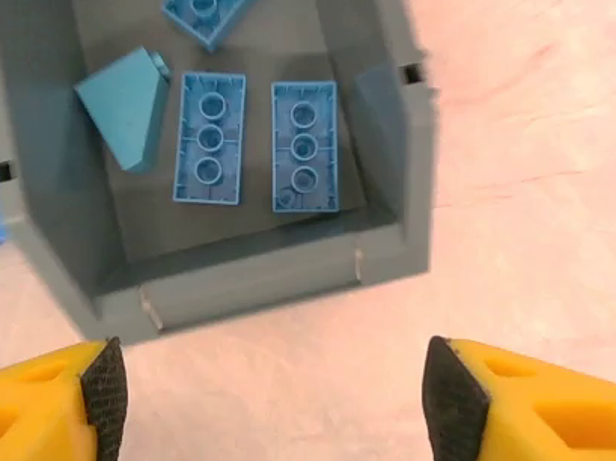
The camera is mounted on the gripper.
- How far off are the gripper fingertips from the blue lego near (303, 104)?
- 20.6 cm
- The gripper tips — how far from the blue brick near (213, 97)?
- 21.2 cm
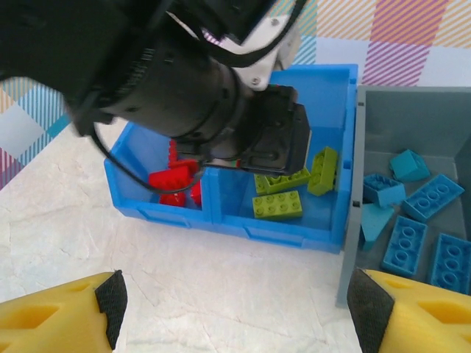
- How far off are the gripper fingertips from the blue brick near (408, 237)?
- 31.5 cm
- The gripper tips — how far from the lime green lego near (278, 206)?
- 30.5 cm
